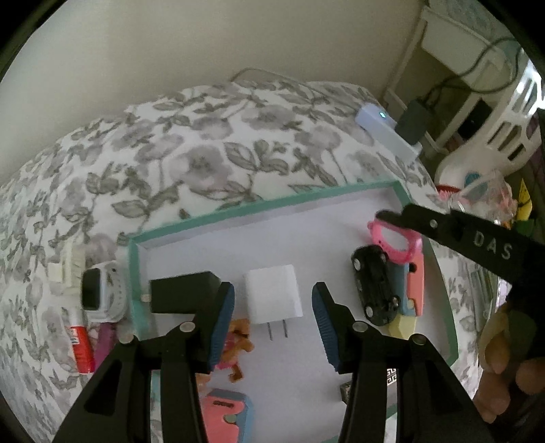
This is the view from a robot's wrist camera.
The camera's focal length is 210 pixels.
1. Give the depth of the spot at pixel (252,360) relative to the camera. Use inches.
Maybe 6.1 in.
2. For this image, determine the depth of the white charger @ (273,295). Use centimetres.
Maybe 15.1 cm.
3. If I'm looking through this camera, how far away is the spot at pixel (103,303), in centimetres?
About 12.2 cm.
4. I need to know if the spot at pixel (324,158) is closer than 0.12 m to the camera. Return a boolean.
False
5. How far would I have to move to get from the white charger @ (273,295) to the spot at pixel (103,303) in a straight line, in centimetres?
roughly 14.0 cm
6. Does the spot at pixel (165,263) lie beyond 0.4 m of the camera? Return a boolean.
False
